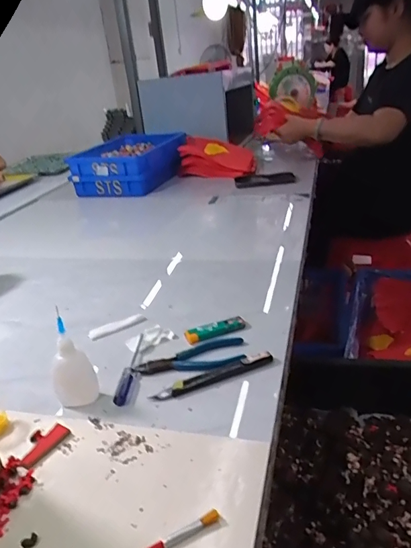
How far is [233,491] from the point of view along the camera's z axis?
0.358 metres

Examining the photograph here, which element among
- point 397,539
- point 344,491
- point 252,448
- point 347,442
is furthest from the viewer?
point 347,442

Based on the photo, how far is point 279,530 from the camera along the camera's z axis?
1.984ft

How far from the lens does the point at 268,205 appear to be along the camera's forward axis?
1.062 meters

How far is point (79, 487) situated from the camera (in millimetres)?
374

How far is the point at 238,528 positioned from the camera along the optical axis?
33.0cm

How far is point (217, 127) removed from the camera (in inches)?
55.62

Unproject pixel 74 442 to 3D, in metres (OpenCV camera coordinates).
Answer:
(-0.127, 0.163, 0.423)

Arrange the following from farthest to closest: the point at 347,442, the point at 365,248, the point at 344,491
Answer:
the point at 365,248 → the point at 347,442 → the point at 344,491

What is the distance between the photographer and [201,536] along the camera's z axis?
0.323 meters

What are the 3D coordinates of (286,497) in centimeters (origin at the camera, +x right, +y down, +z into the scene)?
(12.0, 33.1, 64.6)

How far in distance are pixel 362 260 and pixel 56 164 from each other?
131.0 centimetres

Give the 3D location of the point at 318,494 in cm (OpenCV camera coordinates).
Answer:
(16.5, 32.2, 63.7)

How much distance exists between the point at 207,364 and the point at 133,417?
10.4 centimetres

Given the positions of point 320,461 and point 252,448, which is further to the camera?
point 320,461

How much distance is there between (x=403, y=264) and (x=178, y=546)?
1.376 meters

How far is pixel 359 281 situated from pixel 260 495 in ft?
3.615

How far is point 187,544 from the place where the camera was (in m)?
0.318

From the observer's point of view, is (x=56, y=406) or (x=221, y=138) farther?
(x=221, y=138)

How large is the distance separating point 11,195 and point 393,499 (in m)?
1.333

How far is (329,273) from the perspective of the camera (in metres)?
1.462

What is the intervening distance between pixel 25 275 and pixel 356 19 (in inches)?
50.33
